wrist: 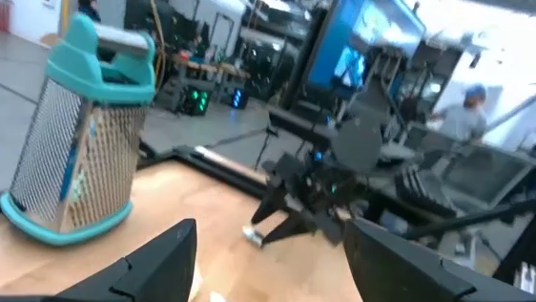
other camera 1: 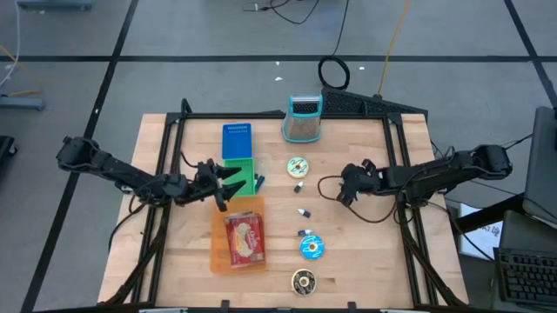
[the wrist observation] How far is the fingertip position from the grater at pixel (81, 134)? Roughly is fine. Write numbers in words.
twenty-nine centimetres
